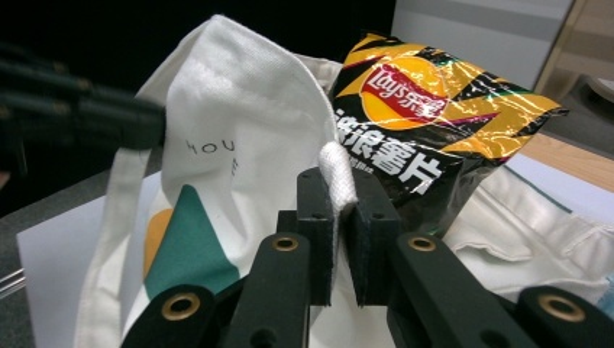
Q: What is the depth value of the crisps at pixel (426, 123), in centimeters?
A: 20.1 cm.
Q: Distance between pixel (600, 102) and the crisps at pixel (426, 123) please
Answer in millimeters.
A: 1938 mm.
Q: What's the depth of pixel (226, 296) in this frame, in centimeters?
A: 6.4 cm.
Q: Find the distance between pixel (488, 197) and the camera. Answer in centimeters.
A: 31.1 cm.
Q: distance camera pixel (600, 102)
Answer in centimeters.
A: 153.3 cm.
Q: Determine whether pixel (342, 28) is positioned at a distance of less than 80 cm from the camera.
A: No.
